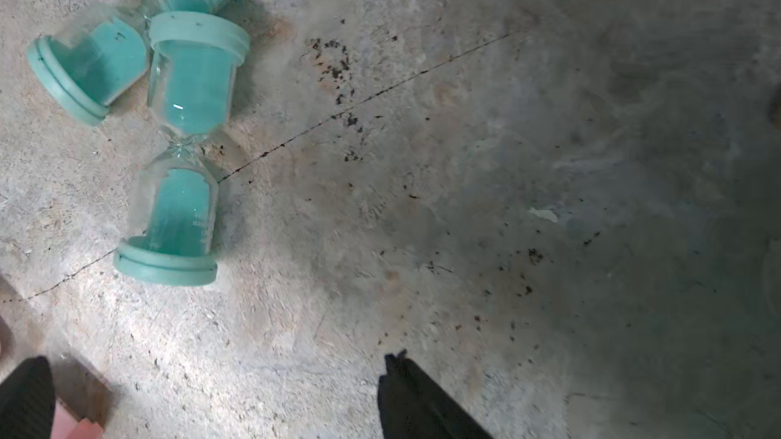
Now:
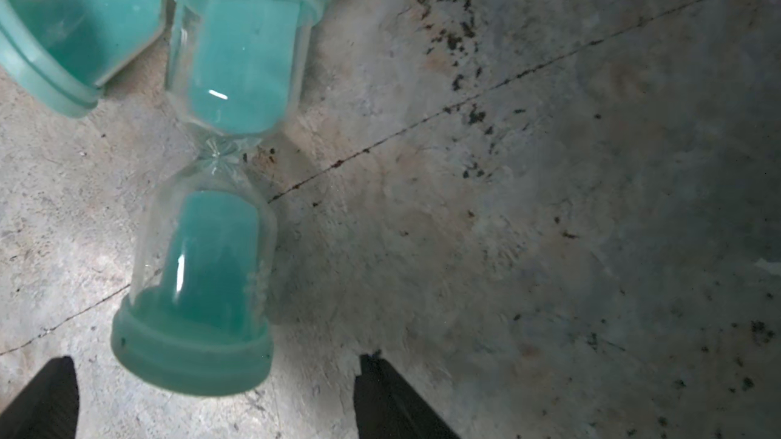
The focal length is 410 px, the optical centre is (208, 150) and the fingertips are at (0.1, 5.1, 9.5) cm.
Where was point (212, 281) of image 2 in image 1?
[178, 223]
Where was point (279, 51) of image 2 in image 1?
[218, 82]
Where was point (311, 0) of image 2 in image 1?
[235, 52]
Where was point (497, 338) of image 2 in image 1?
[370, 267]
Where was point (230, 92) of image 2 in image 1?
[188, 106]
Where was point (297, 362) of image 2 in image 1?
[240, 290]
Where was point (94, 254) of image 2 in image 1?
[102, 222]
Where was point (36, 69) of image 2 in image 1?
[69, 94]
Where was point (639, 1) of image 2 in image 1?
[449, 45]
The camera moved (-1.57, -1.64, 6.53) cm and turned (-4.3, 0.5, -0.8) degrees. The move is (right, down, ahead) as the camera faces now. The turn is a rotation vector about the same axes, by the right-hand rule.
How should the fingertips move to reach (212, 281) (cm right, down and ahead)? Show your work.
Same point in image 1: (178, 223)
Lens distortion: small
Without the rotation = (178, 223) rotated by (4.3, -0.5, 0.8) degrees = (174, 191)
Disparity in y = 191 - 281 = -90 px
Pixels from centre = 191 - 150 = 41 px
Depth = (focal length * move down - pixels from centre * move ahead) / disparity = (410 * (-1.64) - 41 * 6.53) / (-90) = (-672.4 - 267.73) / (-90) = -940.13 / (-90) = 10.4 cm
Right of the camera ≈ 0.1 cm
Down from the camera ≈ 3.1 cm
From the fingertips = (right, down, depth) - fingertips = (0.1, 3.1, 10.4) - (0.1, 5.1, 9.5) = (0.0, -2.0, 0.9) cm
Between the fingers? no
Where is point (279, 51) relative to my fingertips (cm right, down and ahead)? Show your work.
Same point in image 1: (218, 82)
Lens distortion: small
Without the rotation = (218, 82) rotated by (4.3, -0.5, 0.8) degrees = (216, 50)
Disparity in x = 216 - 279 = -63 px
Pixels from centre = 216 - 208 = 8 px
Depth = (focal length * move right - pixels from centre * move ahead) / disparity = (410 * (-1.57) - 8 * 6.53) / (-63) = (-643.7 - 52.24) / (-63) = -695.94 / (-63) = 11.0 cm
Right of the camera ≈ 1.9 cm
Down from the camera ≈ -2.5 cm
From the fingertips = (right, down, depth) - fingertips = (1.9, -2.5, 11.0) - (0.1, 5.1, 9.5) = (1.8, -7.6, 1.5) cm
Between the fingers? no
